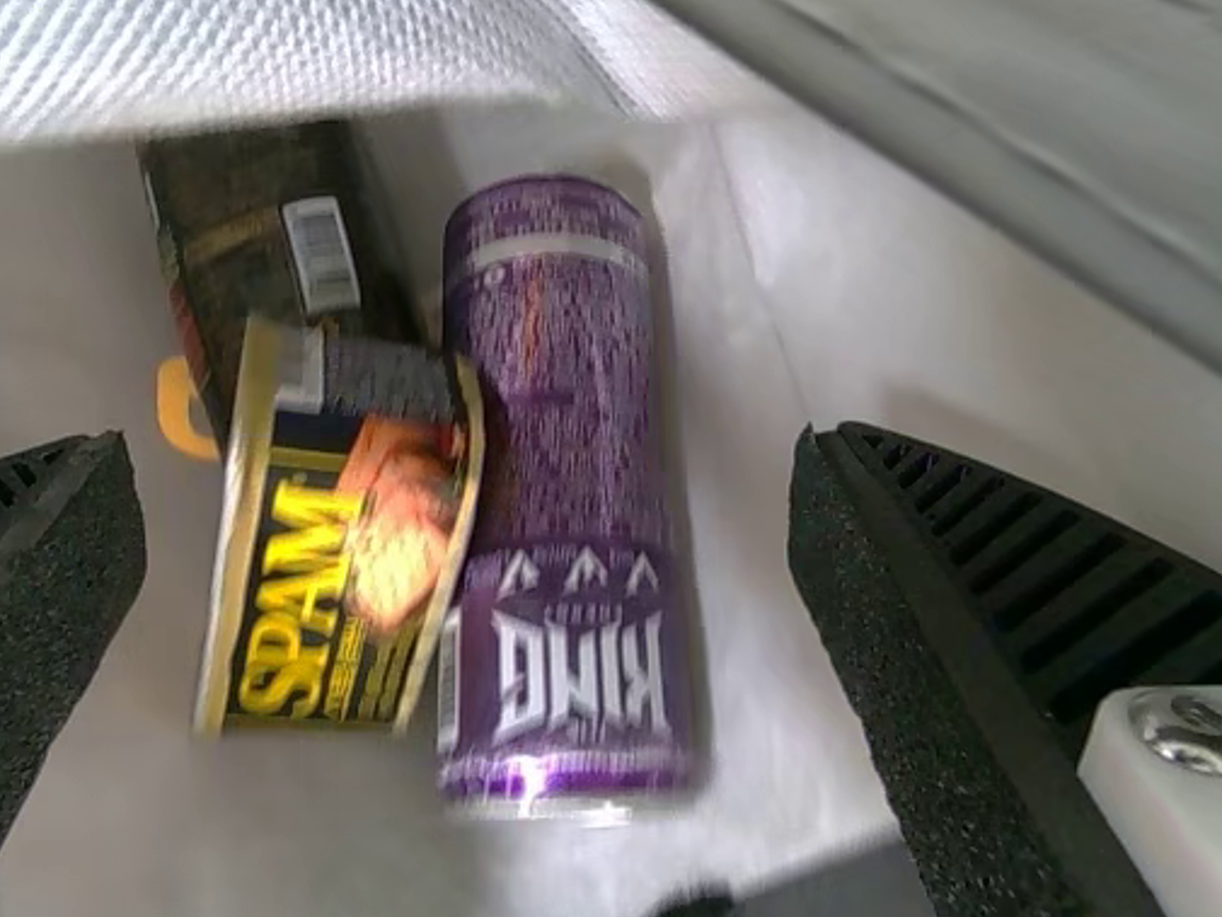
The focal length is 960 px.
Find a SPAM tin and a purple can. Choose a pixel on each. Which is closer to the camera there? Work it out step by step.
SPAM tin: pixel (339, 540), depth ≈ 20.4 cm
Purple can: pixel (562, 395), depth ≈ 23.5 cm
Compare the depths: 20.4 < 23.5
Closer: SPAM tin
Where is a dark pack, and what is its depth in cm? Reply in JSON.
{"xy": [272, 238], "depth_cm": 25.4}
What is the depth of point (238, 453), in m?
0.194
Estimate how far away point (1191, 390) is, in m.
0.250
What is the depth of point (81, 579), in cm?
10.0
